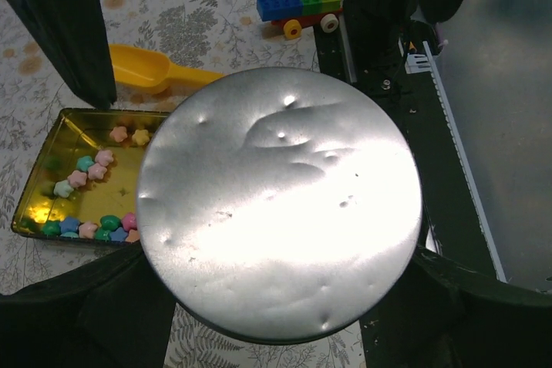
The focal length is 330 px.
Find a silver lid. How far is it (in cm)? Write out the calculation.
Pixel: (278, 188)
Edges: (171, 290), (386, 116)
Apparent size = √((386 − 171)² + (290 − 116)²) = 277 px
Physical size ≈ 7.9 cm
Distance = focal length × physical size ÷ apparent size = 330 × 7.9 ÷ 277 = 9.4 cm
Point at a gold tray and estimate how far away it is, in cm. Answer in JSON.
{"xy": [79, 134], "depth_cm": 46.1}
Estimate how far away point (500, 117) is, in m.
0.45
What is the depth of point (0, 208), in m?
0.44
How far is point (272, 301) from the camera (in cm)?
8.3
